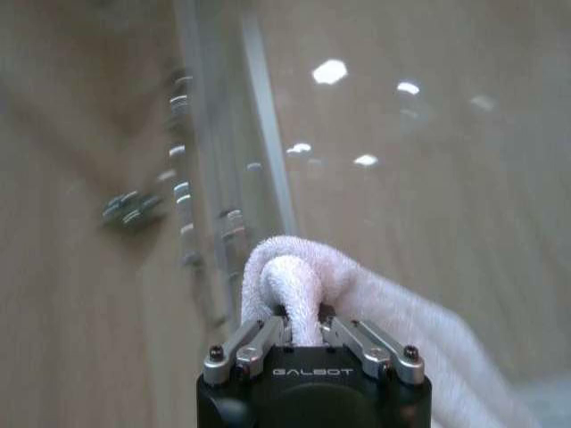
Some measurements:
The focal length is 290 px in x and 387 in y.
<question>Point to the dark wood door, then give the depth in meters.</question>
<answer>not in this picture</answer>
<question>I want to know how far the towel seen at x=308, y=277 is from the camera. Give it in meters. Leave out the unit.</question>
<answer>0.188</answer>
